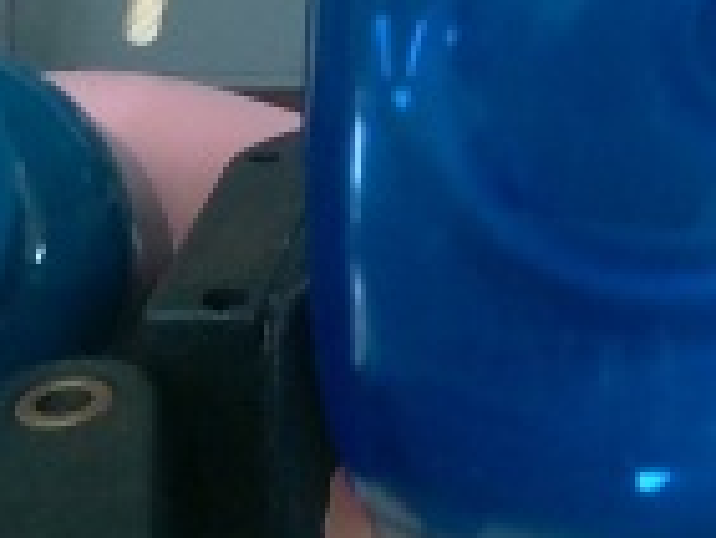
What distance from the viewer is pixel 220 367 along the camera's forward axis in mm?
77

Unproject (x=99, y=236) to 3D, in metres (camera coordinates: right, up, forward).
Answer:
(-0.017, 0.002, 0.077)

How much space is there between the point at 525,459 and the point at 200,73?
170mm

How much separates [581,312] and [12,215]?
39 mm

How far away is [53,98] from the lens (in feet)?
0.30

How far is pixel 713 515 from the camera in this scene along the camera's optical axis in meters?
0.07

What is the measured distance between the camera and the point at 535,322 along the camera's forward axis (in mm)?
68

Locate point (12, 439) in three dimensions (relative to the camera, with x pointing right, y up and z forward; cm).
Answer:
(-2.1, -1.0, 7.1)

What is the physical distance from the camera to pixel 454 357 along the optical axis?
0.07 metres

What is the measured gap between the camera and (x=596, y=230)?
0.222ft

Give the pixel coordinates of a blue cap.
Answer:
(652, 159)

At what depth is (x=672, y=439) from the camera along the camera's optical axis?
0.216ft

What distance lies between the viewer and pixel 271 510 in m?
0.08

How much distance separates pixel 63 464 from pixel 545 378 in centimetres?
2.9
